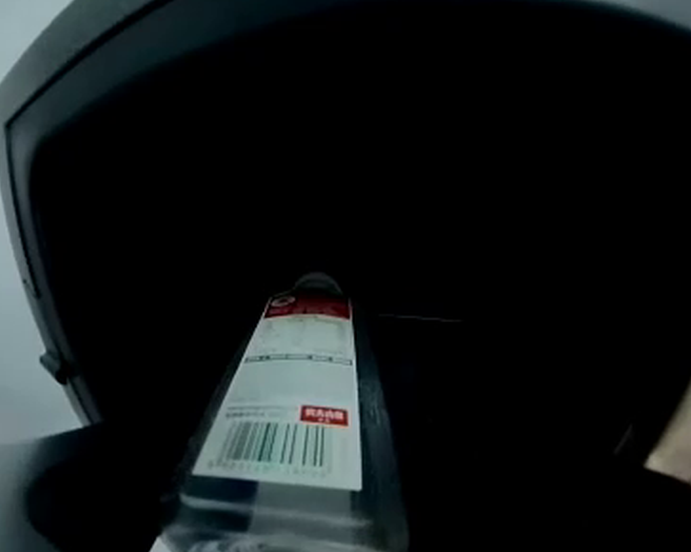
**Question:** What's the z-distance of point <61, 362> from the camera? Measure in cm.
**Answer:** Somewhere near 7.8cm.

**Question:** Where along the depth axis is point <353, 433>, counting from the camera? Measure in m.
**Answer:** About 0.079m.

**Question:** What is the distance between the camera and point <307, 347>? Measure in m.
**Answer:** The depth is 0.104m.

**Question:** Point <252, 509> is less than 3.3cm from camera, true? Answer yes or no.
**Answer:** No

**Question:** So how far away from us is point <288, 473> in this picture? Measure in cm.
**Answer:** 6.4cm.

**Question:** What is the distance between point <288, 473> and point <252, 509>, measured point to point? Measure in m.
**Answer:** Looks like 0.013m.

